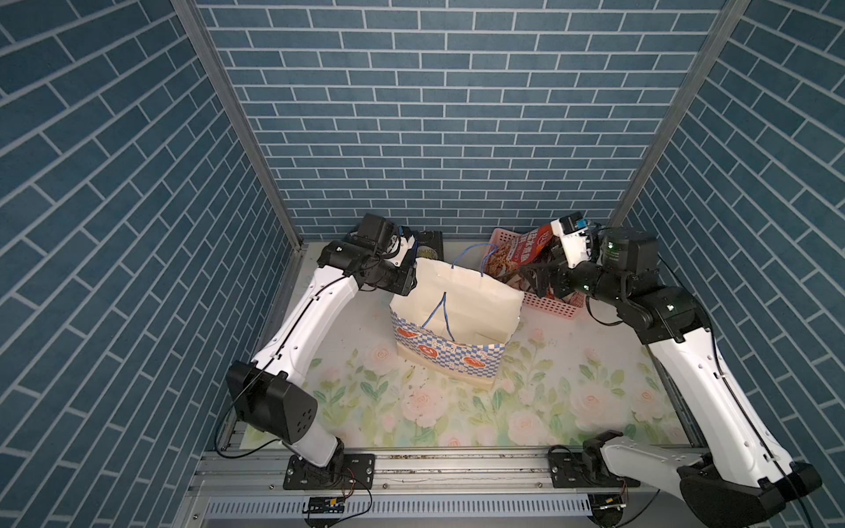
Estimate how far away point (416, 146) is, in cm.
97.9
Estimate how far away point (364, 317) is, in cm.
102.1
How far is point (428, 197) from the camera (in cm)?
112.7
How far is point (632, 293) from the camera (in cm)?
47.6
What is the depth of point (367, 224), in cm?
60.3
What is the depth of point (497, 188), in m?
1.102
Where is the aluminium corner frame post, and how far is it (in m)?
(248, 129), 0.920 m
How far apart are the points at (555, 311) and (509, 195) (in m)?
0.420
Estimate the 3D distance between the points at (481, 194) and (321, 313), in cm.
78.5
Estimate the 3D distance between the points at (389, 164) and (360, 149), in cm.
9.7
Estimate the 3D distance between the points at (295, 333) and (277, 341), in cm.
2.5
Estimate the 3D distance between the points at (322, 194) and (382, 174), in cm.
22.8
